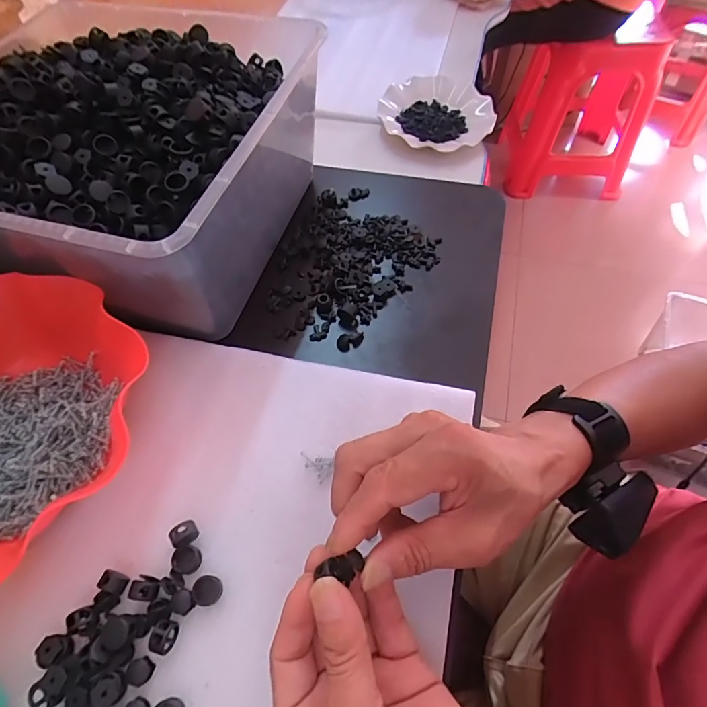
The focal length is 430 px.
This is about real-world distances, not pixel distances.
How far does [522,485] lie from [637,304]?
1.73 m

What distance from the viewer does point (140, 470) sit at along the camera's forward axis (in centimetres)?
30.7

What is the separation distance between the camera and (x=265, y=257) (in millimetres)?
421

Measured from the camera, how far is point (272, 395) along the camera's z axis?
344 millimetres

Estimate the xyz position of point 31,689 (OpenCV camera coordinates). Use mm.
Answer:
(-181, 189, 242)

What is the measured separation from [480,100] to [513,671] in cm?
79.5

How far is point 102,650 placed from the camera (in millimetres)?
248

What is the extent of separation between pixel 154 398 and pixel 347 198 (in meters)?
0.29

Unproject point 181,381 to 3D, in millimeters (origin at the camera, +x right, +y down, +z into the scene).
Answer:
(-137, 22, 343)

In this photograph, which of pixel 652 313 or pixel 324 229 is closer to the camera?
pixel 324 229

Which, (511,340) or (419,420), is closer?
(419,420)

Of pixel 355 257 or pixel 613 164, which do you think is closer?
pixel 355 257

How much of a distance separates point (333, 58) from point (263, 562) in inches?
37.45

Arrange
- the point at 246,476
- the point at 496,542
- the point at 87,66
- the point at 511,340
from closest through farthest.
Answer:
the point at 496,542 → the point at 246,476 → the point at 87,66 → the point at 511,340

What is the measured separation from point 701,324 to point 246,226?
88.9 centimetres

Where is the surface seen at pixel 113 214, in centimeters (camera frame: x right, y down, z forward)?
(-17.5, -10.1, 31.3)

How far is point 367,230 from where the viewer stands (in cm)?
44.3

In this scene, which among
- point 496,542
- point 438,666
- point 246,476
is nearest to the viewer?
point 496,542

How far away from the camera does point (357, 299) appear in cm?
40.1

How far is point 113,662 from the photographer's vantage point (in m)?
0.25

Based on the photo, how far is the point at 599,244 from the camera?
1.64 metres

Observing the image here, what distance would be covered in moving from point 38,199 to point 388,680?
38.1 cm

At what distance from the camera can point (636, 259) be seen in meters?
1.65
